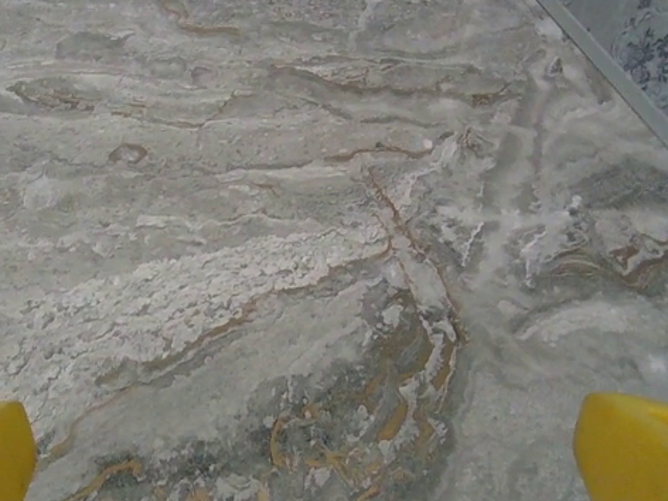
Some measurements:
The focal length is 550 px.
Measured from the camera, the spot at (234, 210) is 20 cm away.
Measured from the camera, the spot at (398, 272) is 20 cm away.
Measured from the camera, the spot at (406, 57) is 27 cm away.
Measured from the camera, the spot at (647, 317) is 20 cm away.
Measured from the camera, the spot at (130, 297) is 18 cm away.
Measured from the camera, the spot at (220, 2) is 28 cm away.
